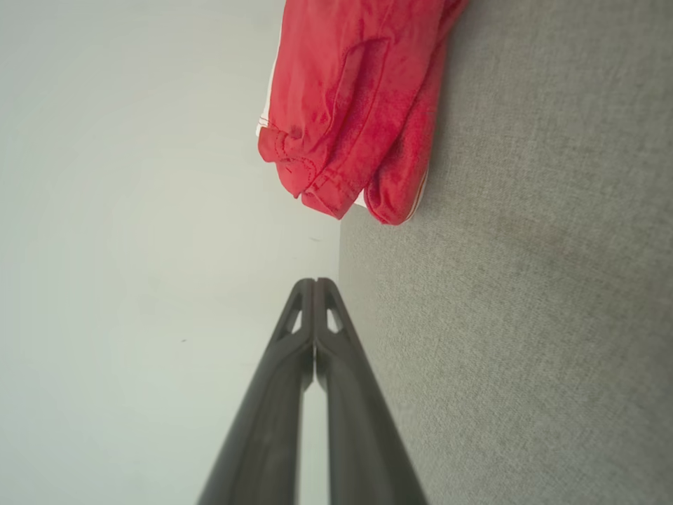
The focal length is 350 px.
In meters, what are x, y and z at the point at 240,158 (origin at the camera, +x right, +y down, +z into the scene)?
(-0.130, -0.126, 0.458)

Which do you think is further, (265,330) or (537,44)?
(265,330)

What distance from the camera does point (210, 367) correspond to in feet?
1.99

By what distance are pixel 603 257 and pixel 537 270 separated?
0.96 inches

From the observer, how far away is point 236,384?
64.1cm

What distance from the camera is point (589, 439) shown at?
4.29 inches

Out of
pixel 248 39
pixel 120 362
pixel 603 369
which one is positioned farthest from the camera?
pixel 120 362

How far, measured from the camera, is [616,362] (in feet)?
0.33

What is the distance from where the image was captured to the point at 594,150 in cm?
10.2

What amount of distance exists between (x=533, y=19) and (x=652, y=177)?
72mm

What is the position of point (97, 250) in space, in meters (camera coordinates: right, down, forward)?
(-0.336, -0.002, 0.468)

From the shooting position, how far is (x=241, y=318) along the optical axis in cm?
57.6

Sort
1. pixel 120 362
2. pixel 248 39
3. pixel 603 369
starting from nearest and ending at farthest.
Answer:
pixel 603 369 → pixel 248 39 → pixel 120 362

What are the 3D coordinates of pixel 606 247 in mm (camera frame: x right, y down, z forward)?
(78, -1, 100)

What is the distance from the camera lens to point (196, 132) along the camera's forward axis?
0.43 meters

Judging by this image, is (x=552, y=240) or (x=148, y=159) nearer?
(x=552, y=240)

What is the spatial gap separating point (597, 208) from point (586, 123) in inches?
1.03

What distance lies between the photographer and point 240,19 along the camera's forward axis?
387mm

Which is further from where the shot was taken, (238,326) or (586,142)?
(238,326)

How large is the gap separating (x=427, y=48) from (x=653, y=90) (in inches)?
3.62

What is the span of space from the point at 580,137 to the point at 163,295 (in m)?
0.55

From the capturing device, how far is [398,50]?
154mm

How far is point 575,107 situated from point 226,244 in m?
0.47
